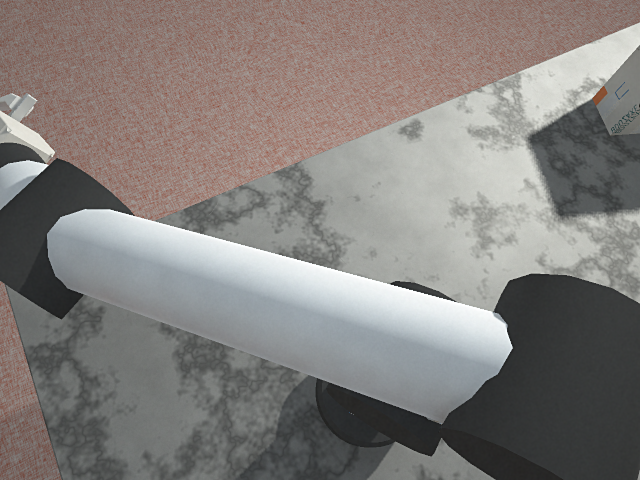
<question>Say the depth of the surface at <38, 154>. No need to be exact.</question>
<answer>I'd say 39 cm.</answer>
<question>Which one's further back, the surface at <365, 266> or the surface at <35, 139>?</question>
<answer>The surface at <365, 266> is further.</answer>
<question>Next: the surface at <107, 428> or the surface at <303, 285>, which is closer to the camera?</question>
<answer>The surface at <303, 285> is the nearer one.</answer>
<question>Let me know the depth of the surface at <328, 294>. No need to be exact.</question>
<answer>Depth: 23 cm.</answer>
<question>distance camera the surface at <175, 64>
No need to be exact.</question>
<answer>The camera is 181 cm from the surface at <175, 64>.</answer>
